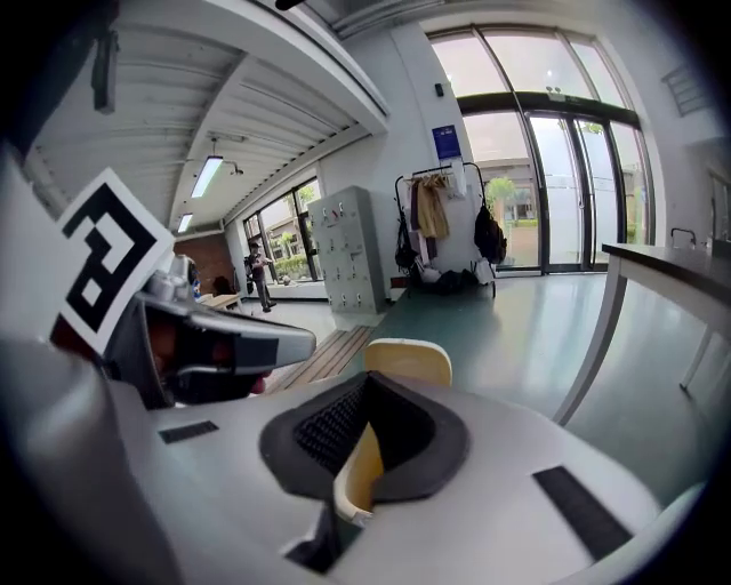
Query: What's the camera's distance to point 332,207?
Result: Its depth is about 2.3 metres.
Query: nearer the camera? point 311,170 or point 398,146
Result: Point 398,146 is nearer the lens.
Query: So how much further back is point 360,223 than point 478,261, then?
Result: Estimated 0.4 metres.
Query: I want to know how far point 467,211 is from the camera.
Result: I'd say 1.9 metres.
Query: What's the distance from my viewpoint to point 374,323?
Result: Estimated at 2.3 metres.
